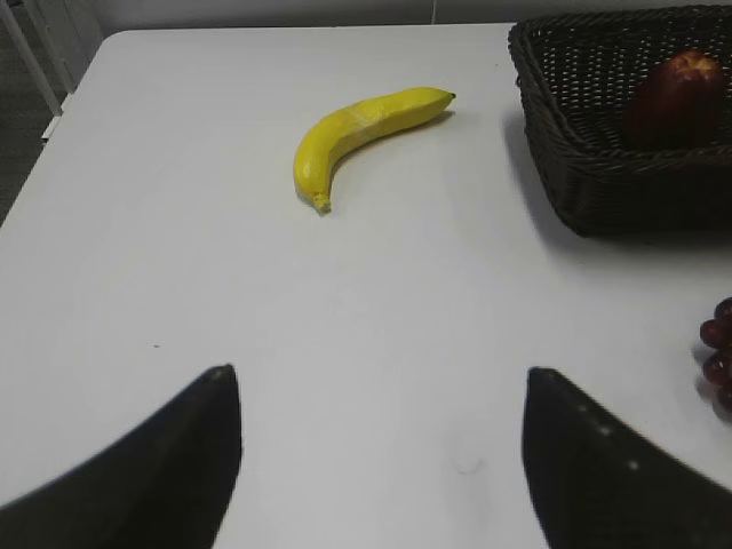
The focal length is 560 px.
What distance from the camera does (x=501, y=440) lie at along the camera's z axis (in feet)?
1.151

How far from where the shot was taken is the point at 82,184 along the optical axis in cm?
49.2

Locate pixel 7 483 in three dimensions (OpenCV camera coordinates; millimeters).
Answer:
(-212, 132, 331)

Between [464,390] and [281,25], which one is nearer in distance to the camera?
[464,390]

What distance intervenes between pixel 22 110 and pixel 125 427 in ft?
5.692

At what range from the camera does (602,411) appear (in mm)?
98

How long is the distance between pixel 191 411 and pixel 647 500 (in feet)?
0.229

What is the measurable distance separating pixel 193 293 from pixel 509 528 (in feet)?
0.868

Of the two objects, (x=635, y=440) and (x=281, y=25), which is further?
(x=281, y=25)

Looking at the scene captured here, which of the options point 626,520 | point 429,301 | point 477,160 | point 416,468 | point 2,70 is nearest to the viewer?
point 626,520

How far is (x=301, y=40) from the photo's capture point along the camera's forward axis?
0.643 metres

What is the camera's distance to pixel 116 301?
41.4 cm

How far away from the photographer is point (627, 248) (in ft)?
1.473

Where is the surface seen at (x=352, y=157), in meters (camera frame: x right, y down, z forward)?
(-0.015, -0.093, 0.517)

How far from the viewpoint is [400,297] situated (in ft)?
1.370

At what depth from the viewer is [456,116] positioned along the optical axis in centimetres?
55.7

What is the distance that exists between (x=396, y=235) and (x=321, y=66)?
0.254m

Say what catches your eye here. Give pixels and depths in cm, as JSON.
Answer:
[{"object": "basket", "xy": [572, 184], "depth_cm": 39.6}, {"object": "apple", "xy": [675, 96], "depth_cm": 44.7}]
